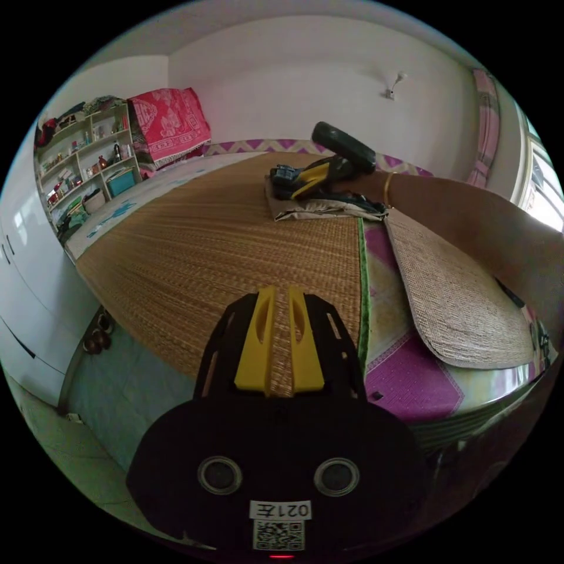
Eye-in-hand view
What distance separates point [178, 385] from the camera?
Approximately 19.1 centimetres.
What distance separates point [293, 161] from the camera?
Approximately 114.6 centimetres.
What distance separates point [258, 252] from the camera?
Approximately 35.4 centimetres.
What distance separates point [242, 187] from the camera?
Approximately 65.2 centimetres.
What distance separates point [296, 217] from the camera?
Approximately 43.5 centimetres.
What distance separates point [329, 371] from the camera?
Approximately 6.7 centimetres.
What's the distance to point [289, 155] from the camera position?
Around 139.9 centimetres.
